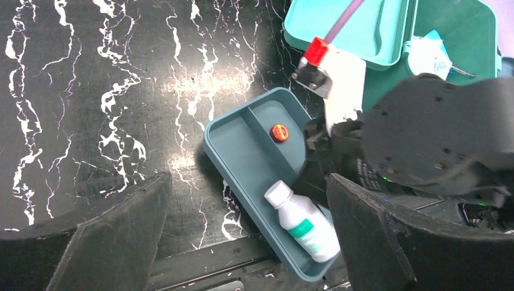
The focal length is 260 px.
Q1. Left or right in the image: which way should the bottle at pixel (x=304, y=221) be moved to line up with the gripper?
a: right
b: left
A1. b

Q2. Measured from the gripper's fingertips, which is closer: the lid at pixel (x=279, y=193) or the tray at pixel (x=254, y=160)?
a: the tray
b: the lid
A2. b

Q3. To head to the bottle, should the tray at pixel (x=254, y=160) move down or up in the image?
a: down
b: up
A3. a

